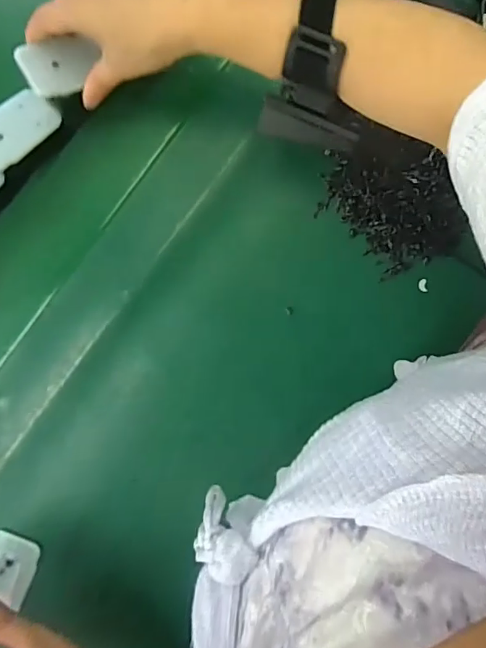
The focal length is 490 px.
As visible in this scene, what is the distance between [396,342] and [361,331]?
0.098 feet

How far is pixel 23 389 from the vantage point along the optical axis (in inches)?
17.95

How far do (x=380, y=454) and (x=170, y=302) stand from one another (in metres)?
0.233

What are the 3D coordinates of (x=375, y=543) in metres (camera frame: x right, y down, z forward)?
(0.060, 0.098, 0.230)

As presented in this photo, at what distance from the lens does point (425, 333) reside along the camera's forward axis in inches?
15.63

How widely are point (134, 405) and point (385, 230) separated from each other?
0.256 meters

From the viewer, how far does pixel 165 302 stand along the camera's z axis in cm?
42.3

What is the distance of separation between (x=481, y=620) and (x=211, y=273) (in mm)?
301

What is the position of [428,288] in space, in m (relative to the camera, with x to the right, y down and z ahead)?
(0.153, -0.030, 0.395)

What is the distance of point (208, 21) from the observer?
0.286 metres

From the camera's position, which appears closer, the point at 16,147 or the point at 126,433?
the point at 16,147

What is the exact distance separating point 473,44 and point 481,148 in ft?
0.236

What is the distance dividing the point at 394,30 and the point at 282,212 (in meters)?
0.169

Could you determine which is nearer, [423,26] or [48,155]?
[423,26]

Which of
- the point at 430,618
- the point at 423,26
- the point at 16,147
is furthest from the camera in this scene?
the point at 16,147

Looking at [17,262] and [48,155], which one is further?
[17,262]

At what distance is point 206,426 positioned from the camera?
0.434 metres

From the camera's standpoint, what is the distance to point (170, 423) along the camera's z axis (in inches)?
17.21

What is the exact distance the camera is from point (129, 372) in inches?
17.05

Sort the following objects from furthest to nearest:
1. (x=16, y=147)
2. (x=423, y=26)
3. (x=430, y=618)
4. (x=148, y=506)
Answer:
(x=148, y=506) → (x=16, y=147) → (x=423, y=26) → (x=430, y=618)

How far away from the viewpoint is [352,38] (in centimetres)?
26.5

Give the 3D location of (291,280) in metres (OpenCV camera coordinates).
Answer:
(0.041, -0.037, 0.411)

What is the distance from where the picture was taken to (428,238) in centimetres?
38.7
